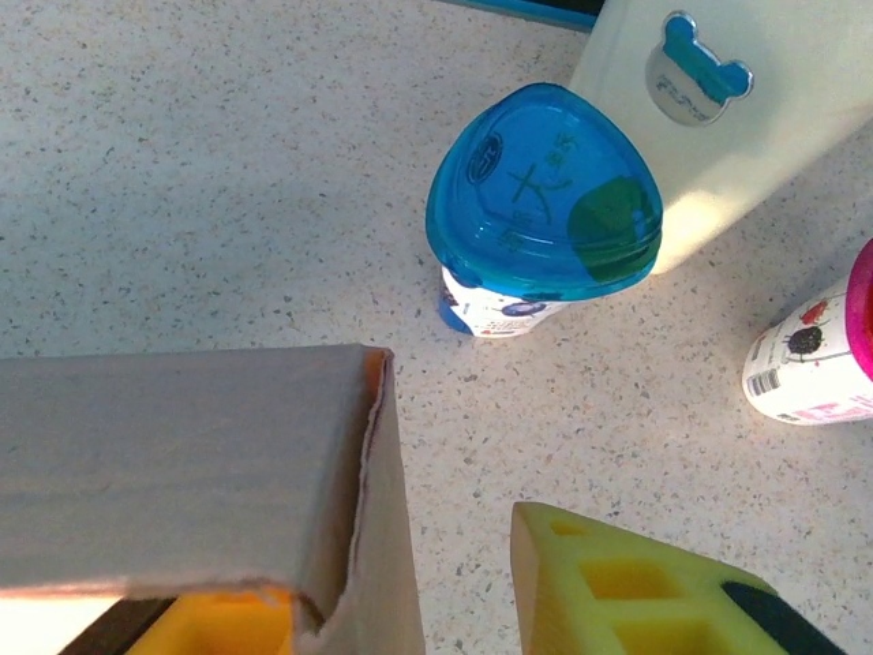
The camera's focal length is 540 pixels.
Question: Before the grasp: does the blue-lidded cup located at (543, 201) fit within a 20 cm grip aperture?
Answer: yes

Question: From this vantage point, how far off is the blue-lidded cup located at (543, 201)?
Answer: It's roughly 21.1 cm from the lens.

